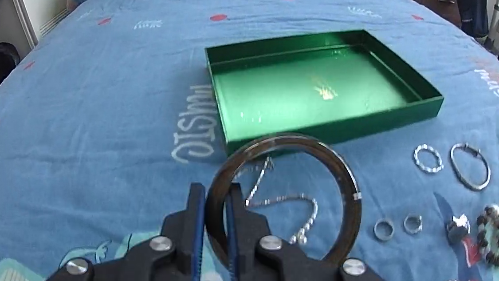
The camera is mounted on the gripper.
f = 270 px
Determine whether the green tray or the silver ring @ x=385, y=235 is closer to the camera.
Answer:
the silver ring
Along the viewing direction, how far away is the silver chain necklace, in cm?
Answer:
21.4 cm
